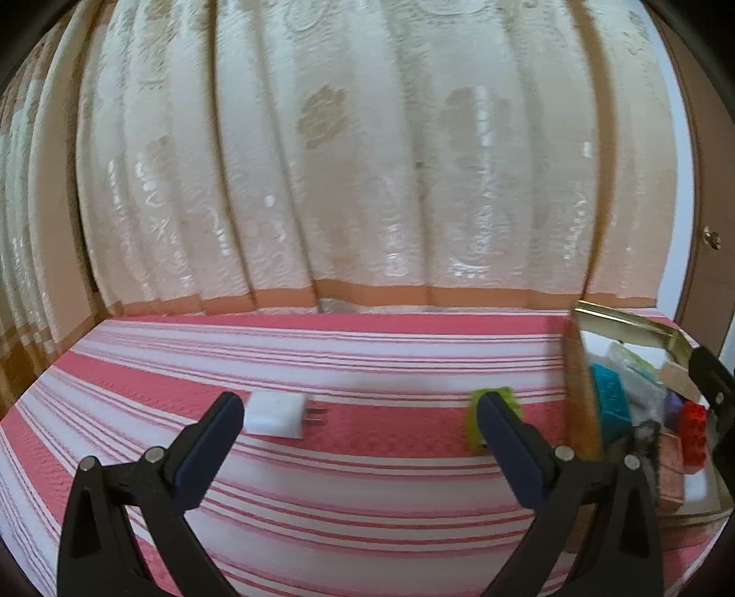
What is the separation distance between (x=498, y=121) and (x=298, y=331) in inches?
14.37

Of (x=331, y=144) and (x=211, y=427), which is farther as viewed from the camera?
(x=331, y=144)

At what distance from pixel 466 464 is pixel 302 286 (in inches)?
11.45

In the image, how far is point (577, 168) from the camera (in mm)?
256

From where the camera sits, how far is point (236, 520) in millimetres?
131

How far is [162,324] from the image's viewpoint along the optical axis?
0.38 meters

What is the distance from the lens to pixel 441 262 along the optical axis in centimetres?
35.7

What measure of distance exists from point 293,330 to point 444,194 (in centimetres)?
25.7

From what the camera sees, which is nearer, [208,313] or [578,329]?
[578,329]

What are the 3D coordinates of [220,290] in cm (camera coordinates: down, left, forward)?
(-3.5, 20.6, 37.9)

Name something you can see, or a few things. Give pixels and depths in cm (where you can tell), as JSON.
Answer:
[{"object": "white plug adapter", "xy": [276, 414], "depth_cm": 19.4}, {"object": "green brick", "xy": [473, 425]}, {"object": "cream curtain", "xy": [368, 161], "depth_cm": 28.8}]

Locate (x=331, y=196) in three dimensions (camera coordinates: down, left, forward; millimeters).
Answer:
(-147, 35, 331)

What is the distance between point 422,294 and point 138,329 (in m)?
0.46

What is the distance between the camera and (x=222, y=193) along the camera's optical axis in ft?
1.00

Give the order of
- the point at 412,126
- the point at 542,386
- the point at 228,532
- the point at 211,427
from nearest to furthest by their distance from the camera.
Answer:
the point at 211,427
the point at 228,532
the point at 542,386
the point at 412,126

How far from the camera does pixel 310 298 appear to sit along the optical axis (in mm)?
383

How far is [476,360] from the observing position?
0.28 m

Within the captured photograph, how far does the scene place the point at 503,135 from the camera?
0.839 feet
